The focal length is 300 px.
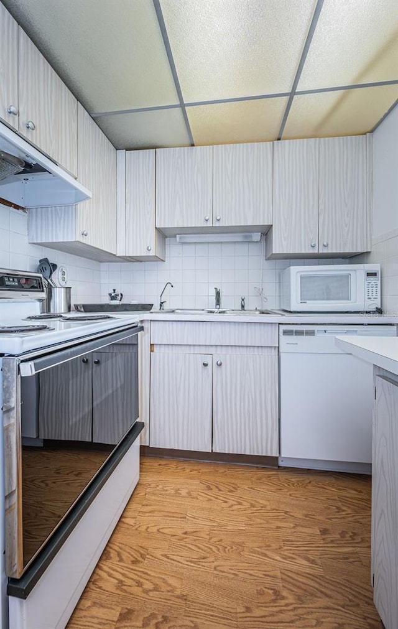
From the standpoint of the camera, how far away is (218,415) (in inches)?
73.8

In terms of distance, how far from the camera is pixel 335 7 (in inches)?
47.4

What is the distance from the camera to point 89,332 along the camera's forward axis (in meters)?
1.03

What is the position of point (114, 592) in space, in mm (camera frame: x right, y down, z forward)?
(-295, 973, 1039)

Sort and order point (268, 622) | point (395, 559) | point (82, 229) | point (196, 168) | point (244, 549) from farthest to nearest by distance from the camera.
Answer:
point (196, 168)
point (82, 229)
point (244, 549)
point (268, 622)
point (395, 559)

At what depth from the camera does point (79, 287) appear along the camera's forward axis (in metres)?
2.30

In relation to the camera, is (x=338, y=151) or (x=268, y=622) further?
(x=338, y=151)

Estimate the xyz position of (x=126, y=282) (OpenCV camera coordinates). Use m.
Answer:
(-0.64, -0.29, 2.63)

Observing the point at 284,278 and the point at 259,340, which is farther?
the point at 284,278

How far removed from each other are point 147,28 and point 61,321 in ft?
4.32

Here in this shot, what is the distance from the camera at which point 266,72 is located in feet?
4.99

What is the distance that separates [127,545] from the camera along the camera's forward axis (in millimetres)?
1240

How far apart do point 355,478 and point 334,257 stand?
156 centimetres

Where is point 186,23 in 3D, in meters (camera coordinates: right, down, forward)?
(-0.05, -1.24, 1.26)

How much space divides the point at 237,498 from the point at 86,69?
2336 mm

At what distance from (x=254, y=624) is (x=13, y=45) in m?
2.28

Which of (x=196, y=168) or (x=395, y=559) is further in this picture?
(x=196, y=168)

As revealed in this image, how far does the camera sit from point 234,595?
1.04m

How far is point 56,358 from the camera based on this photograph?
819 millimetres

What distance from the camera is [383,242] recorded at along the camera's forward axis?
1924mm

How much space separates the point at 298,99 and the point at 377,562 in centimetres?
216

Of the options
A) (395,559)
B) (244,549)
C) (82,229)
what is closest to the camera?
(395,559)

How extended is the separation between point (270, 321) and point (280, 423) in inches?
25.0
